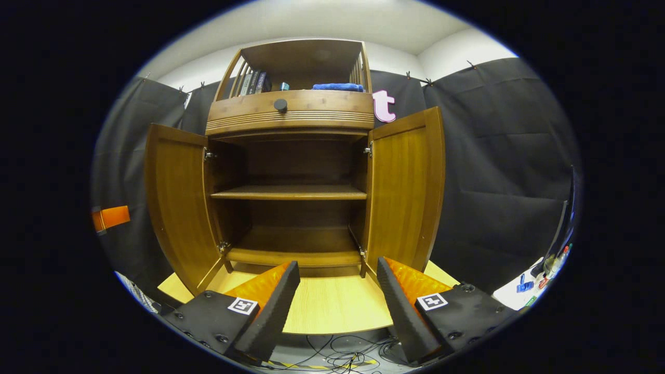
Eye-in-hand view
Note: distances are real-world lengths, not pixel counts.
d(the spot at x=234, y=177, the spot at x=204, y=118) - 89.4 centimeters.
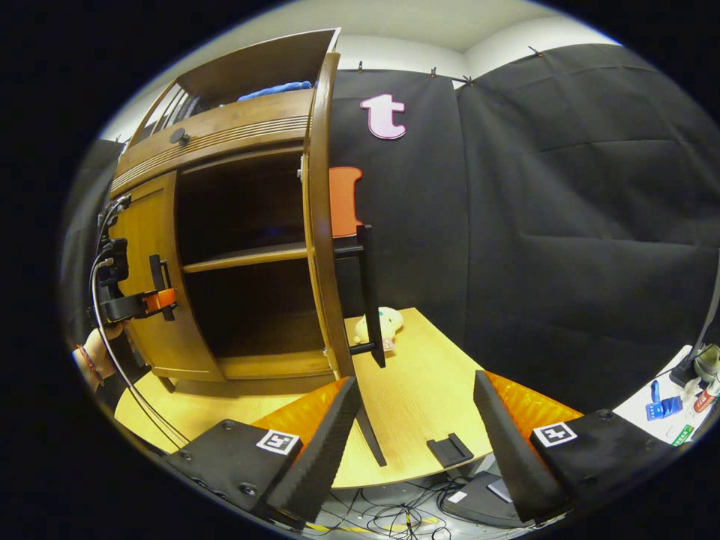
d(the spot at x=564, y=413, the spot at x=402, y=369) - 60.0 centimeters.
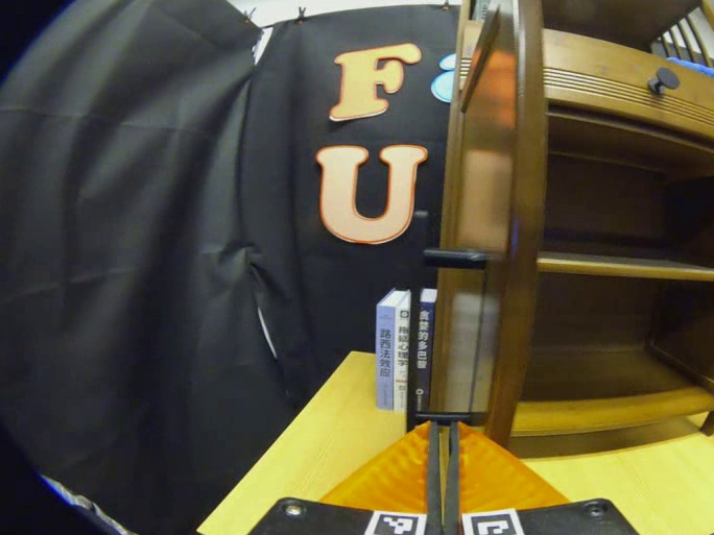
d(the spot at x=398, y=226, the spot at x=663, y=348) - 81.4 centimeters.
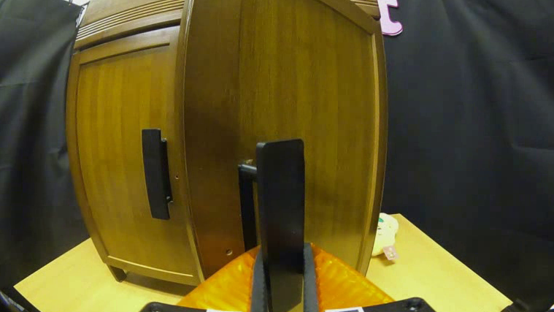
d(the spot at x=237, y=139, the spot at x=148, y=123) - 23.0 centimeters.
